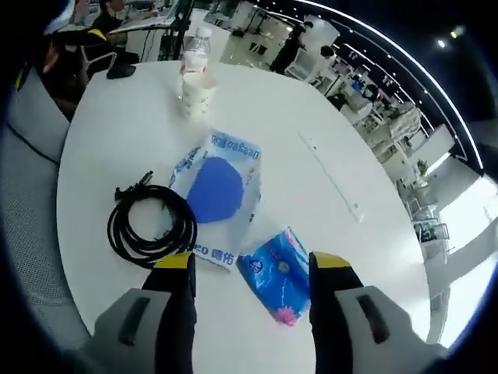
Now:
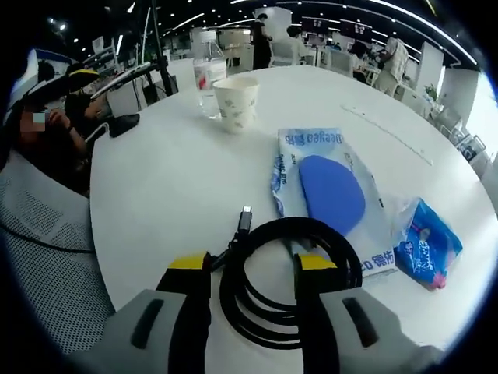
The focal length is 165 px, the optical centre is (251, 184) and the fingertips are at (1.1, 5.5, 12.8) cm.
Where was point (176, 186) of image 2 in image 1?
[126, 139]
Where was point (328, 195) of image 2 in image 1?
[209, 190]
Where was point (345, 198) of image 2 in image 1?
[221, 199]
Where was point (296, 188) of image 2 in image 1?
[192, 175]
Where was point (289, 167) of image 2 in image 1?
[197, 158]
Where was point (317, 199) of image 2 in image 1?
[199, 188]
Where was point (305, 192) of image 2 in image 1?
[195, 180]
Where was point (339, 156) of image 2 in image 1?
[244, 168]
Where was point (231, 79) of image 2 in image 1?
[201, 75]
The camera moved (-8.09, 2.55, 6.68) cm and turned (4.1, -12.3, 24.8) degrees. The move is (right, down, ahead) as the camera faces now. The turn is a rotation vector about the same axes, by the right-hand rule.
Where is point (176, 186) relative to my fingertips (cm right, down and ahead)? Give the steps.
In image 1: (126, 139)
Lens distortion: too large to triangulate
Depth ~ 19.3 cm
Right of the camera ~ -9.5 cm
Down from the camera ~ 0.3 cm
From the fingertips = (right, down, depth) - fingertips = (-9.5, 0.3, 19.3) - (1.1, 5.5, 12.8) = (-10.6, -5.2, 6.5) cm
Between the fingers? no
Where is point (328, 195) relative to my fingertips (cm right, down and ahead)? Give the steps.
In image 1: (209, 190)
Lens distortion: too large to triangulate
Depth ~ 16.2 cm
Right of the camera ~ 8.3 cm
Down from the camera ~ 1.2 cm
From the fingertips = (right, down, depth) - fingertips = (8.3, 1.2, 16.2) - (1.1, 5.5, 12.8) = (7.2, -4.3, 3.4) cm
Between the fingers? no
